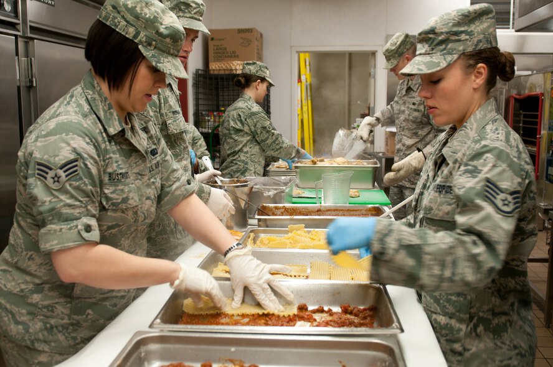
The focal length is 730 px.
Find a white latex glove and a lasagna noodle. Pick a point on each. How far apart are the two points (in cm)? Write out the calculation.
White latex glove: at (255, 279), depth ≈ 161.5 cm
Lasagna noodle: at (230, 310), depth ≈ 160.6 cm
Offset across the image ≈ 8.7 cm
Depth offset = 161.5 − 160.6 = 0.9 cm
Straight-line distance = √(offset across the image² + depth offset²) = √(8.7² + 0.9²) = 8.7 cm
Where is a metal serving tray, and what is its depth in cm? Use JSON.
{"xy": [305, 296], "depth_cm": 165.5}
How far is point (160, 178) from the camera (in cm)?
169.4
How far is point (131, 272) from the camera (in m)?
1.43
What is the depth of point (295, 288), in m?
1.66
